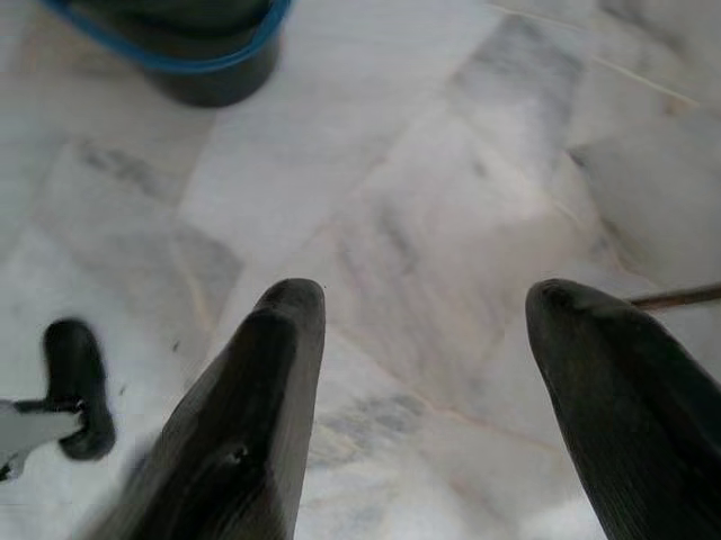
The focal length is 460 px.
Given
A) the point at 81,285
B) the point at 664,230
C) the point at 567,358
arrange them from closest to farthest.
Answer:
the point at 567,358 < the point at 81,285 < the point at 664,230

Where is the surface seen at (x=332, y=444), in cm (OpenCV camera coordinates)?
(-3.4, 27.2, 68.0)

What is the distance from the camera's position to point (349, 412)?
68.5 cm

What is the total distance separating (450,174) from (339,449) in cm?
45.6

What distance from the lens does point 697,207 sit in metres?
0.82

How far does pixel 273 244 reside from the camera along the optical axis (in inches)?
27.42

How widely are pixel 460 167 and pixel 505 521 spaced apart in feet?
1.83

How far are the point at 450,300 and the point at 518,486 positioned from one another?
30.7 centimetres

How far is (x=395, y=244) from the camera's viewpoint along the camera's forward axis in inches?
27.98

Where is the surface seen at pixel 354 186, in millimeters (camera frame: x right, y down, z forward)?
(-3, -120, 713)

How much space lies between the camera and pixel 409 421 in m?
0.69

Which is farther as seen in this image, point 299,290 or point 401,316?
point 401,316

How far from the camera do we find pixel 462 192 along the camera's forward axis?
726 millimetres

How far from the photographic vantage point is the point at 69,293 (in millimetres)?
670

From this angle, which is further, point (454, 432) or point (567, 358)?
point (454, 432)

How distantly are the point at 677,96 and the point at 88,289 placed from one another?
1.06m

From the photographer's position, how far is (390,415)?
2.262ft

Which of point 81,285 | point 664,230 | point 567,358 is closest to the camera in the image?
point 567,358

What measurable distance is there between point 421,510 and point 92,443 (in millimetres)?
482

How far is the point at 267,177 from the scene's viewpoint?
0.70 meters

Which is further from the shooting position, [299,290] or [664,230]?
[664,230]

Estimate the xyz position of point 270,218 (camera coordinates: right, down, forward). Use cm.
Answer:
(-13.0, -6.7, 69.9)

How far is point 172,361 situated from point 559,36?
32.45 inches
